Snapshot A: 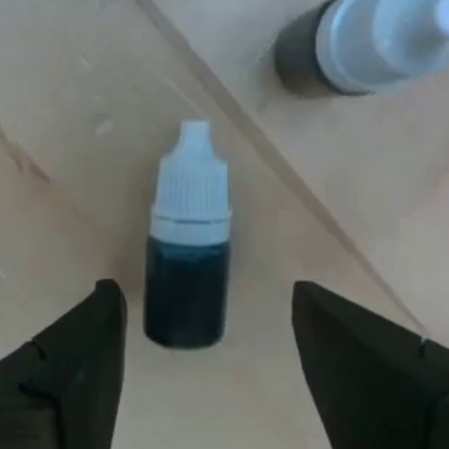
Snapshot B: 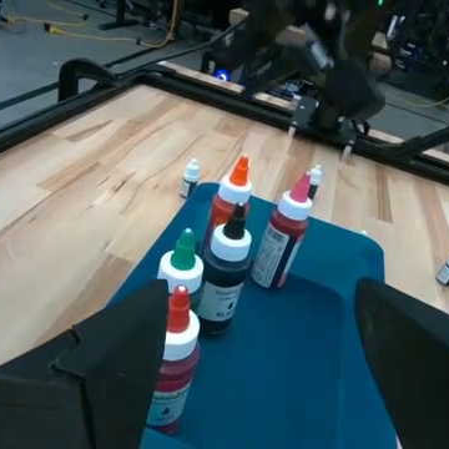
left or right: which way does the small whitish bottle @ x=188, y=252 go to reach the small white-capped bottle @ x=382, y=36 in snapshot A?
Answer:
right
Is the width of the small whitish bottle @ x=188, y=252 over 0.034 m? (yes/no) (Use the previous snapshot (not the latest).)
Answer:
no
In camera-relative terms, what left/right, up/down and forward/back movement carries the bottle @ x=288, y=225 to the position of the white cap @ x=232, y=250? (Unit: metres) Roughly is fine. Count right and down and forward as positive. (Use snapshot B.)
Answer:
-0.05, 0.02, -0.08
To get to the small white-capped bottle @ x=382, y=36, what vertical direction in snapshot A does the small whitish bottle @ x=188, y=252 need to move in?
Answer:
up
